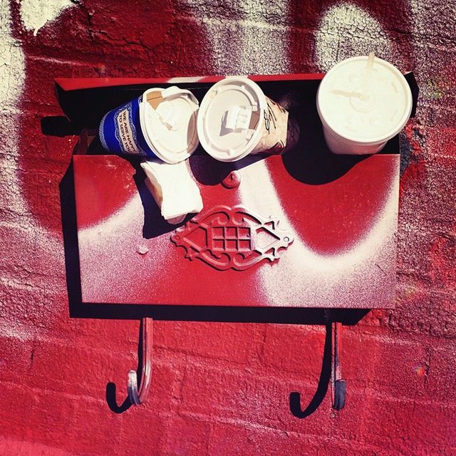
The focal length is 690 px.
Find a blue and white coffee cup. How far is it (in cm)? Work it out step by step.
Position in the image: (153, 125)
Edge pixels: (99, 134), (196, 118)
Size in the image = √((196 - 99)² + (134 - 118)²) = 98 px
Real size ≈ 10.5 cm
Distance = focal length × real size / size in the image = 690 × 10.5 / 98 = 73.9 cm
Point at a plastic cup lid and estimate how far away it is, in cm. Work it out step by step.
Position in the image: (364, 100)
Edge pixels: (317, 93), (411, 105)
Size in the image = √((411 - 317)² + (105 - 93)²) = 95 px
Real size ≈ 9.7 cm
Distance = focal length × real size / size in the image = 690 × 9.7 / 95 = 70.5 cm
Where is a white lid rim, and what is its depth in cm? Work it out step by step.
Position in the image: (390, 131)
Edge pixels: (316, 104), (412, 104)
Size in the image = 412 - 316 = 96 px
Real size ≈ 9.6 cm
Distance = focal length × real size / size in the image = 690 × 9.6 / 96 = 69.0 cm
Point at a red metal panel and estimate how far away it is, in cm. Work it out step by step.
Position in the image: (264, 192)
Edge pixels: (79, 240), (395, 217)
Size in the image = √((395 - 79)² + (240 - 217)²) = 317 px
Real size ≈ 35.3 cm
Distance = focal length × real size / size in the image = 690 × 35.3 / 317 = 76.8 cm
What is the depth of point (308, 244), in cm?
77.0
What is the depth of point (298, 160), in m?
0.758
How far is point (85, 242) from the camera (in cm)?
79.2
